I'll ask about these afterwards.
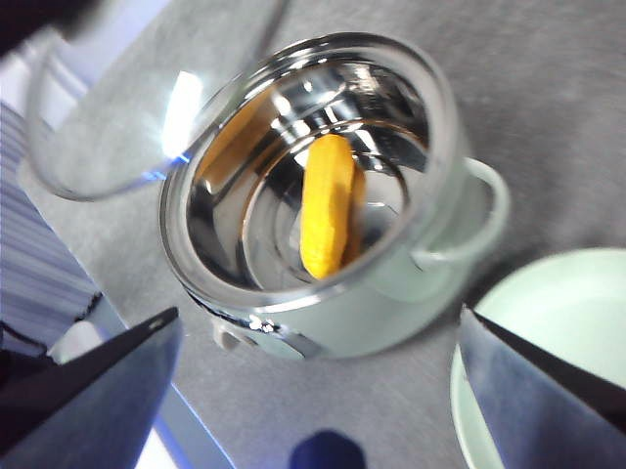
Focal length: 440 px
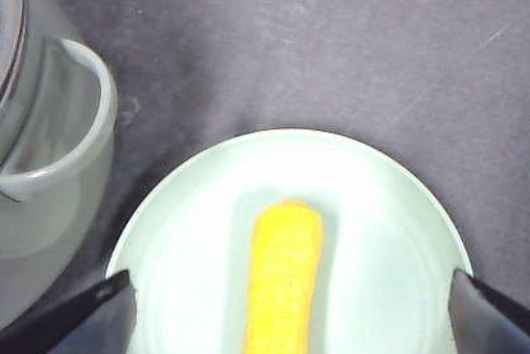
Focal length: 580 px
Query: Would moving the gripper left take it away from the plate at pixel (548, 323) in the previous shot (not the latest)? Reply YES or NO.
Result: YES
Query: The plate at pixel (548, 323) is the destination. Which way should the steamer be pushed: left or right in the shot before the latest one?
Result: right
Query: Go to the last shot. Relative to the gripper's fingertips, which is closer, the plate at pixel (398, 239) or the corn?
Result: the corn
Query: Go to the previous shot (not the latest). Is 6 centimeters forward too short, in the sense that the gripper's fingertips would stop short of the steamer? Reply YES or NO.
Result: YES
